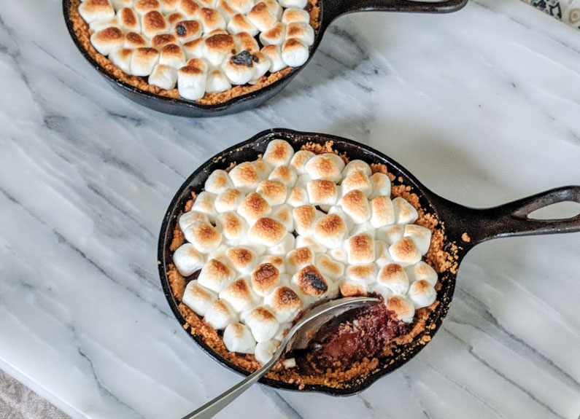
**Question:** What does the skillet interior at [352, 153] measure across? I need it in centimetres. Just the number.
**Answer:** 15

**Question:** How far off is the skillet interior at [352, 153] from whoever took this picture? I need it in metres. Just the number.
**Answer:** 0.52

